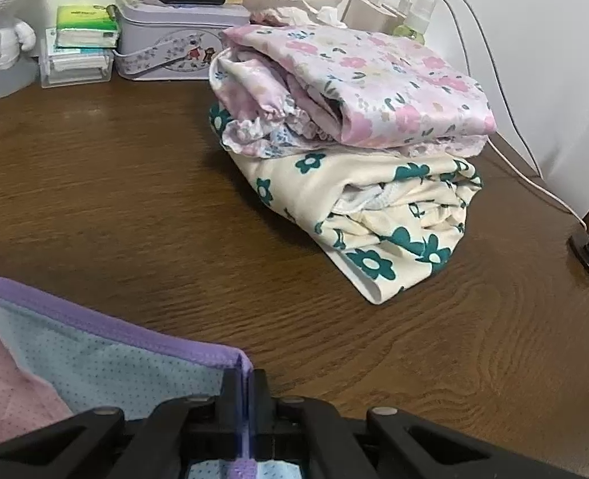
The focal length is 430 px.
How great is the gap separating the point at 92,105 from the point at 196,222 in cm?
13.5

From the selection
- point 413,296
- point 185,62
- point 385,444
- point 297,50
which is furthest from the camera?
point 185,62

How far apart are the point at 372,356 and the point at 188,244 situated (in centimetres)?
10.8

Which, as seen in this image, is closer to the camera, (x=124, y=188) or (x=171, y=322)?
(x=171, y=322)

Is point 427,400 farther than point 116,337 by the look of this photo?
Yes

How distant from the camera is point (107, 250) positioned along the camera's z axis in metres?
0.193

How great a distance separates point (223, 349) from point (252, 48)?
0.165m

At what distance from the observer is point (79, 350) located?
0.149 meters

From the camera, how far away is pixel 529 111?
29.17 inches

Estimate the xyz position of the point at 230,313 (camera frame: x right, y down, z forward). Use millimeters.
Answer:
(-29, 34, 193)

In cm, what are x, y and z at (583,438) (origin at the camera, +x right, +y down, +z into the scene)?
(19.8, 12.4, 21.1)

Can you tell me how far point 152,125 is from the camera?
0.894 ft

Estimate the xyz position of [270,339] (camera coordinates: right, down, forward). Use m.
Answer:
(-0.011, 0.045, 0.190)

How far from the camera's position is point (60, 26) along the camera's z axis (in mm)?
263

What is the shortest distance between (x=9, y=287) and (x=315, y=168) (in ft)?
0.499

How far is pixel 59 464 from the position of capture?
6.0 centimetres

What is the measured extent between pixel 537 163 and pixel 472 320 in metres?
0.900

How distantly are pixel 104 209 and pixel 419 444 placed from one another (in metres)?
0.193

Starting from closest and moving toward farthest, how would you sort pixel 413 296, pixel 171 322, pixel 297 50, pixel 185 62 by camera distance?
pixel 171 322, pixel 297 50, pixel 413 296, pixel 185 62

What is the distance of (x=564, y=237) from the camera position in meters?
0.382

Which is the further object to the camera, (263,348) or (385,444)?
(263,348)

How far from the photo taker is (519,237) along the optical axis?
0.339 m

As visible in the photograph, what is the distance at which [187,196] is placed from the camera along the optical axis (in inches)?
9.29
